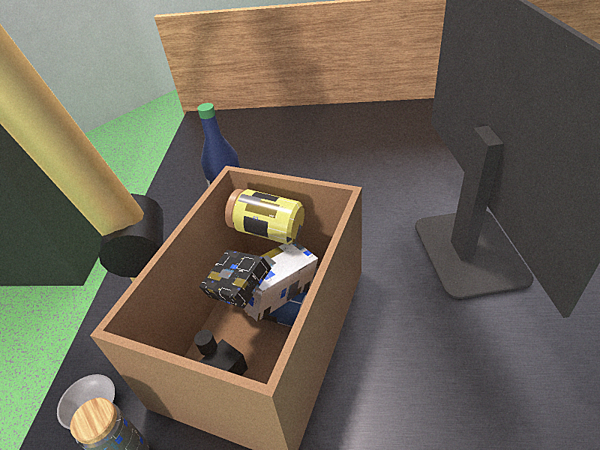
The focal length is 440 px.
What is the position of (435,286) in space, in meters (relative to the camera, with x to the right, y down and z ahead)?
(0.260, 0.118, 0.846)

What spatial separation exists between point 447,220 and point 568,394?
39.9 cm

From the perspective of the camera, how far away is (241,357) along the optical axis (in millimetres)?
722

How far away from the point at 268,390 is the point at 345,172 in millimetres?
727

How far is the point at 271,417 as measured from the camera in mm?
535

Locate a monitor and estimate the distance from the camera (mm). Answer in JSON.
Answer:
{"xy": [517, 152], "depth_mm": 654}

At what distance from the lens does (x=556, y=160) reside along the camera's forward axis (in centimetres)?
56.6

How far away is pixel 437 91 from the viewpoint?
0.922m

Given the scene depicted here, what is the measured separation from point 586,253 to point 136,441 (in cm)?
65.1

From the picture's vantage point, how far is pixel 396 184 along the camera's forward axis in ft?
3.535

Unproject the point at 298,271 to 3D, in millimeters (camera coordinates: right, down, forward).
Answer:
(-2, 76, 729)

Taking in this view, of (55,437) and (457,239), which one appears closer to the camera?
(55,437)

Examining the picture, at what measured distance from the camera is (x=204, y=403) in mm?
594

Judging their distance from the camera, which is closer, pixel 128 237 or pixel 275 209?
pixel 128 237

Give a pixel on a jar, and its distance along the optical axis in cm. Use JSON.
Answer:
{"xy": [265, 215], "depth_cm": 73.3}

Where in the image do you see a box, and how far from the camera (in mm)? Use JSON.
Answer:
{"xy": [235, 277], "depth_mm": 641}

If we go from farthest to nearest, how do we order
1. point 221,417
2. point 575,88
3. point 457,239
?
point 457,239, point 221,417, point 575,88

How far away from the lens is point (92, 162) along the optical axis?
61.3 centimetres

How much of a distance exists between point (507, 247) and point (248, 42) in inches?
35.32

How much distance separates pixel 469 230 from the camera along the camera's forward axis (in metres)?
0.814
